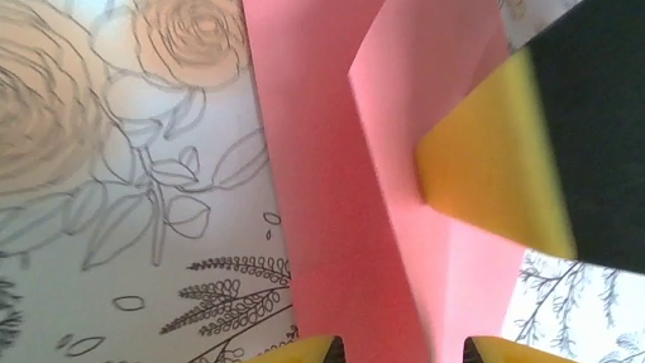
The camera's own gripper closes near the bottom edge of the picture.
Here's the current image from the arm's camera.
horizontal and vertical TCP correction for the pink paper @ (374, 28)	0.3 in to the left and 2.0 in up
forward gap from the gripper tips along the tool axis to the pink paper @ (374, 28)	2.7 in
